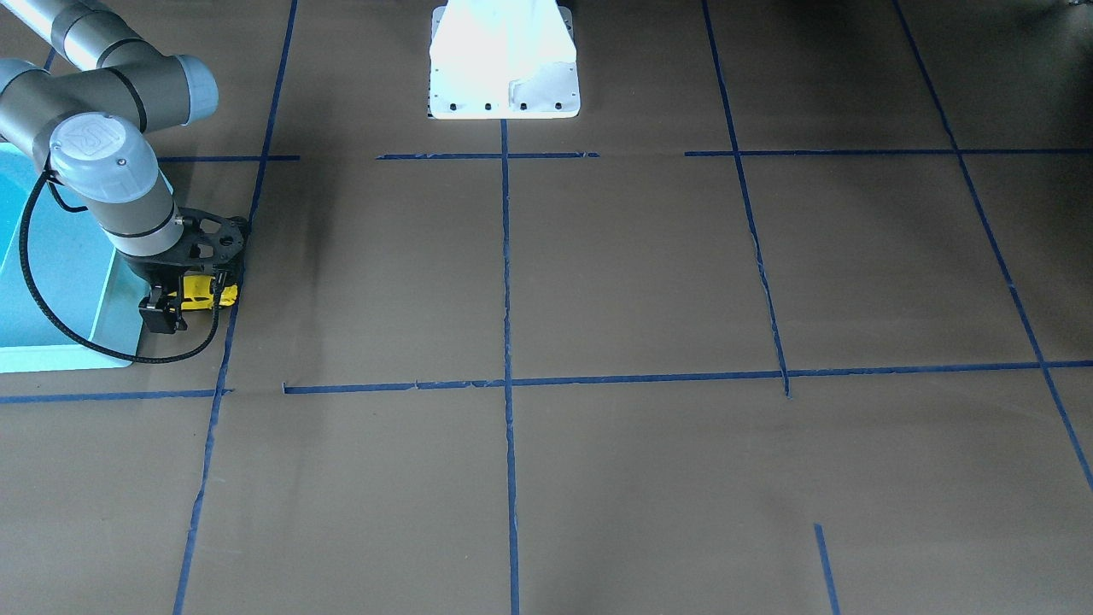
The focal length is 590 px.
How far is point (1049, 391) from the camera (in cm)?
86.5
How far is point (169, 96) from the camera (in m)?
0.670
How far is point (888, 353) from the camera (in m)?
0.880
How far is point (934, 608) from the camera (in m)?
0.739
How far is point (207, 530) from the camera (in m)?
0.742
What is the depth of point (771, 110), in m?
1.065
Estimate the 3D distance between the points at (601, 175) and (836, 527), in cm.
62.4
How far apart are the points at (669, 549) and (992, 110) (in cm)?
99.9
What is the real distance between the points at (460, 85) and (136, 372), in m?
0.671
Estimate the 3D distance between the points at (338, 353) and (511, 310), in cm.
25.6
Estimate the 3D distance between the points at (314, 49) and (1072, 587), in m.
1.409
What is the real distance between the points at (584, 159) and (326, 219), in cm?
43.2
